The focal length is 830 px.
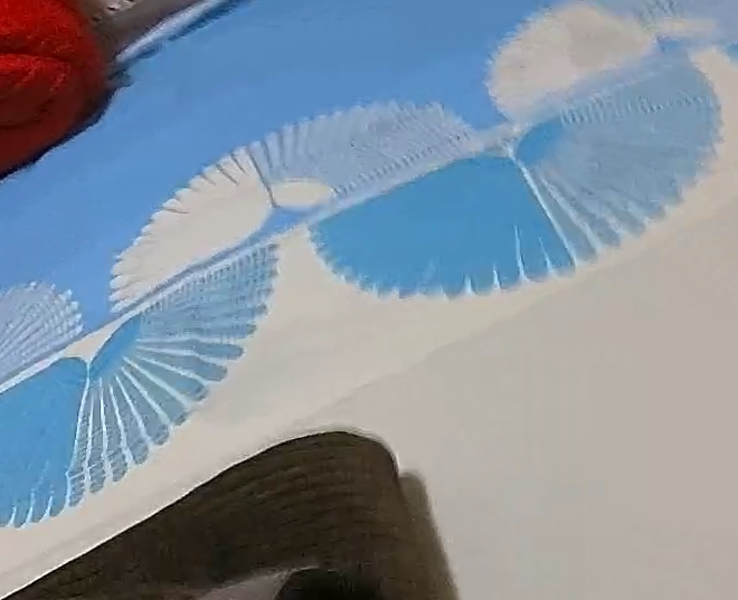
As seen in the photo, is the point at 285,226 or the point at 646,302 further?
the point at 285,226

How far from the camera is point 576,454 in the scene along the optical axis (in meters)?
0.324

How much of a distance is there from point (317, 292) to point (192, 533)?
7.39 inches

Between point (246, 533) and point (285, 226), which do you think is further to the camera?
point (285, 226)

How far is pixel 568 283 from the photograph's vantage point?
40.2 centimetres

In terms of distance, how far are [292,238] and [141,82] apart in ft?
1.683

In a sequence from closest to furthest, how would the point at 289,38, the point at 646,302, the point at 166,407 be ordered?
the point at 646,302, the point at 166,407, the point at 289,38

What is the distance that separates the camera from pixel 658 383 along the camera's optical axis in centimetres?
33.2

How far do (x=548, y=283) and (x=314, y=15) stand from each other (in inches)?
22.14

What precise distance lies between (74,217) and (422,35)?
0.345m

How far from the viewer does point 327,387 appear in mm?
415

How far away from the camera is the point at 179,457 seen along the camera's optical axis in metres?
0.420

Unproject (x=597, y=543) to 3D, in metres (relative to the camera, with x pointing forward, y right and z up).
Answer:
(0.290, 0.085, -0.088)

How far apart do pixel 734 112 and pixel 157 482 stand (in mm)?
387

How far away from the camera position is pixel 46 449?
476mm

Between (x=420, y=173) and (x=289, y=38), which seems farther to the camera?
(x=289, y=38)

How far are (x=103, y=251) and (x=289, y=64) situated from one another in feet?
0.867

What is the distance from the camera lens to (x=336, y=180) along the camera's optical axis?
1.869 ft

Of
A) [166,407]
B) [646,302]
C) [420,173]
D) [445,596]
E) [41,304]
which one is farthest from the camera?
[41,304]

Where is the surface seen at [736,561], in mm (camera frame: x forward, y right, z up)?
(259, 129, -87)

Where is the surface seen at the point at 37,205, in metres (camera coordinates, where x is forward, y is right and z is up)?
(0.789, -0.329, 0.104)

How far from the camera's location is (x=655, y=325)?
1.172ft

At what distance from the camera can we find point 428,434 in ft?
1.198
